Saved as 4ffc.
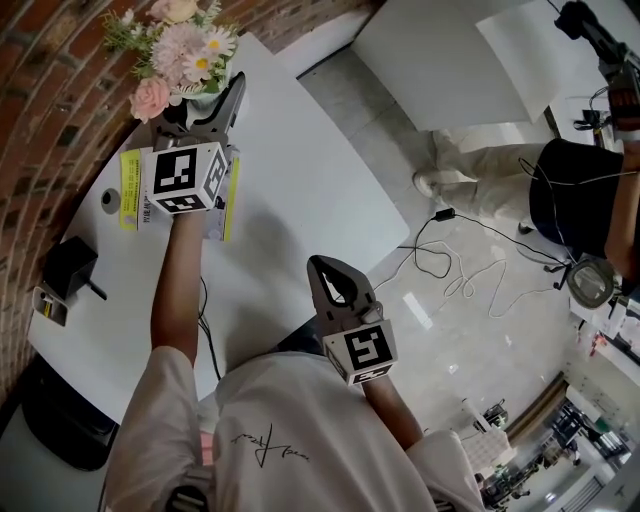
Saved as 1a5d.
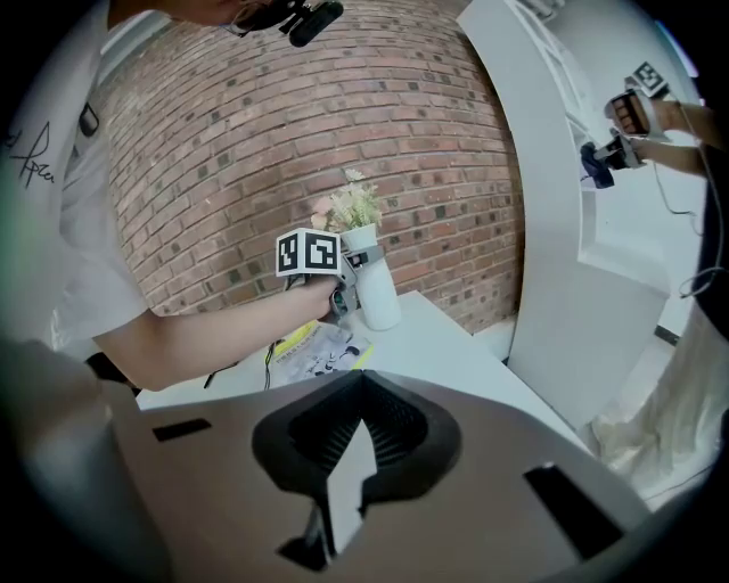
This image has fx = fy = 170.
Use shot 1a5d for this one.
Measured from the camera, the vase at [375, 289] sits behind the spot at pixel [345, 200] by 6.9 centimetres.
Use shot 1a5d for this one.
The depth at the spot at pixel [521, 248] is 65.0 centimetres.
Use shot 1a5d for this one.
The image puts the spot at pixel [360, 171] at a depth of 44.0 centimetres.
